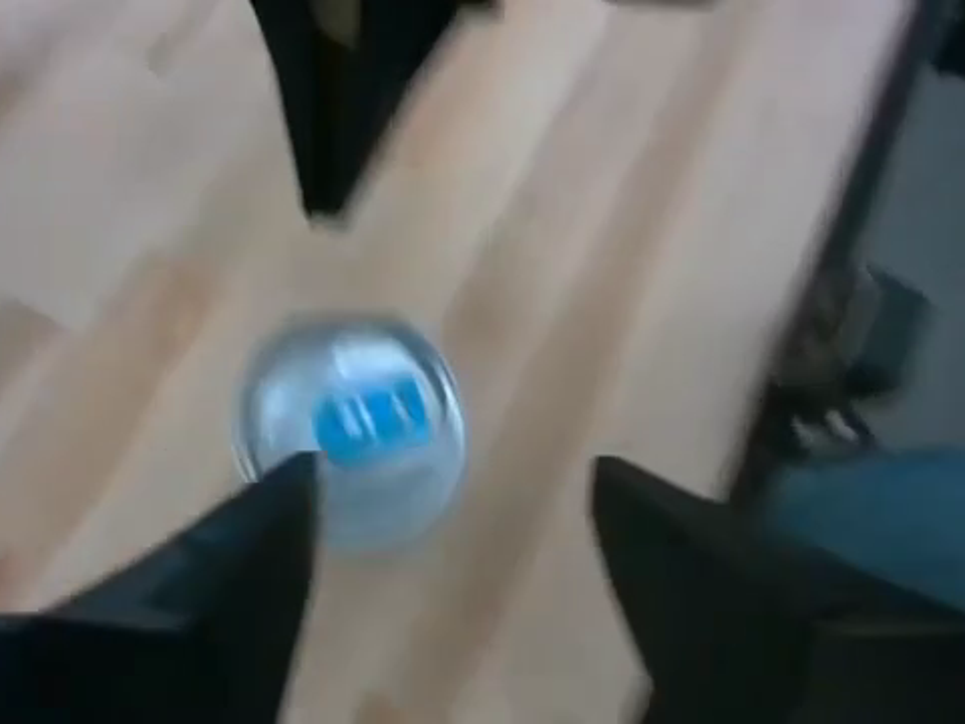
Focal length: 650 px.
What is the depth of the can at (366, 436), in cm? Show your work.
Physical span ~ 5.1 cm
Endpoints: (240, 436), (465, 436)
Apparent span = 465 - 240 = 225 px
Distance from the camera = focal length * physical span / apparent span = 650 * 5.1 / 225 = 14.7 cm
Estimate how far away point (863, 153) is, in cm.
32.2
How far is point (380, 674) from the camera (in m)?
0.26
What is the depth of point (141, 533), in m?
0.27
